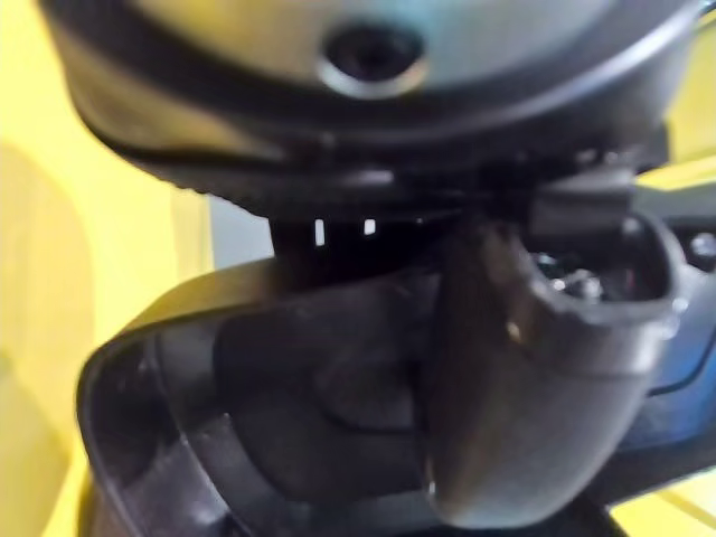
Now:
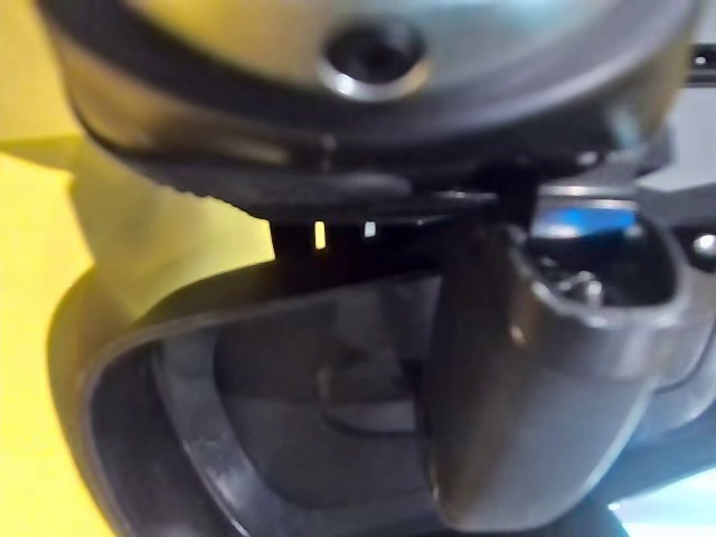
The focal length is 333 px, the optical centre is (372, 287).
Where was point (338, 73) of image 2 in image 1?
moved
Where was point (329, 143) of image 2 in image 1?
on the gripper
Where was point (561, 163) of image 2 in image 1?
on the gripper
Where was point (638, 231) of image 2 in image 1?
on the gripper
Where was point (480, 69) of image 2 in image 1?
moved
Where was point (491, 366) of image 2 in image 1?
on the gripper
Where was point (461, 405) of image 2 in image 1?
on the gripper
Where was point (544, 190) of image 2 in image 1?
moved
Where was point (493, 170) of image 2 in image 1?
on the gripper
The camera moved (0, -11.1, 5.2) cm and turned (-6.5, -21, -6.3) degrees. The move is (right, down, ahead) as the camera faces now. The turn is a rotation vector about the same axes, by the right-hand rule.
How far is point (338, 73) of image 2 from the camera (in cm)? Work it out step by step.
Same point in image 1: it moved, so can't triangulate
Depth by eye ≈ 4.4 cm
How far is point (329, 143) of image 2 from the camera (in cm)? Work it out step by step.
Same point in image 1: it moves with the camera, so can't triangulate
Depth by eye ≈ 4.9 cm
